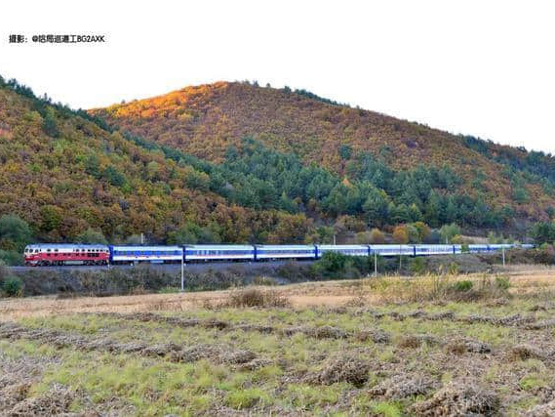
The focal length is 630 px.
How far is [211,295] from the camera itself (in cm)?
3731

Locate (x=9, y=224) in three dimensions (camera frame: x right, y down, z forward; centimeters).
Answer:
(-2462, 144, 5822)

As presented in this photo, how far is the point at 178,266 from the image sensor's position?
5673 cm

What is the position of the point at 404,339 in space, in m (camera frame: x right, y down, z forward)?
(2.87, 2.96, 14.18)

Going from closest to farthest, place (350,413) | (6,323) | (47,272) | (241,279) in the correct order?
(350,413), (6,323), (47,272), (241,279)

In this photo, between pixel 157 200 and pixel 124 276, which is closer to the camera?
pixel 124 276

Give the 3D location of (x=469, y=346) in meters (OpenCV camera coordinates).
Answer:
(4.05, 2.90, 13.18)

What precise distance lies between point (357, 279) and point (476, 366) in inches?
1891

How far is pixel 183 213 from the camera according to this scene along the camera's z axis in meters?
79.1

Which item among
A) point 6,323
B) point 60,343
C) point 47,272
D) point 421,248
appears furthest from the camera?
point 421,248

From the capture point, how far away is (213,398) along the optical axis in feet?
31.9

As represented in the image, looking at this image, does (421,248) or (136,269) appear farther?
(421,248)

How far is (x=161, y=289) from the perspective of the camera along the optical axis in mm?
46785

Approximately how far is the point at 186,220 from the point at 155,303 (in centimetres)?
4705

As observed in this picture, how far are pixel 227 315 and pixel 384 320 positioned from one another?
18.4 ft

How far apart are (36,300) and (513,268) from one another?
2059 inches

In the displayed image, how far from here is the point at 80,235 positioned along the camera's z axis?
6245 cm

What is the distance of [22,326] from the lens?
20.3 m

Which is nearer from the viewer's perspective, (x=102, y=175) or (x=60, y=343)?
(x=60, y=343)

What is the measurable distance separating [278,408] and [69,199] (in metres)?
62.9

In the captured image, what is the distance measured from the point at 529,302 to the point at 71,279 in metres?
34.0

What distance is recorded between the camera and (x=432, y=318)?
18.9 metres

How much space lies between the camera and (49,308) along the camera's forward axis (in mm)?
30078
